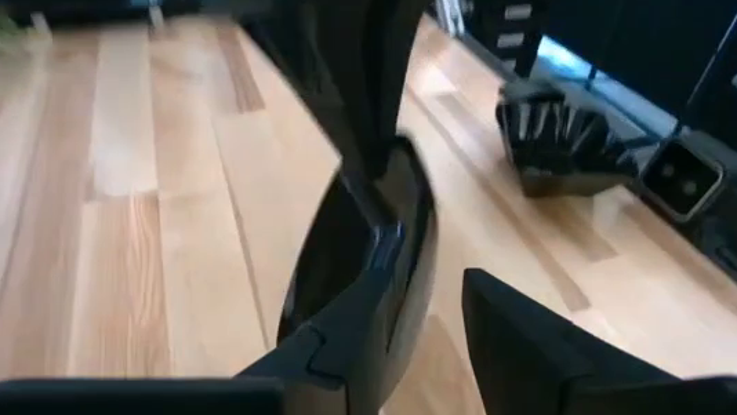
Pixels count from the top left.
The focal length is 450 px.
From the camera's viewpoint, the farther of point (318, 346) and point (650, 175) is point (650, 175).
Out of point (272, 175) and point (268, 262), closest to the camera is point (268, 262).
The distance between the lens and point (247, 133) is 35.2 centimeters.
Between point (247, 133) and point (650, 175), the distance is 29.7 centimeters.
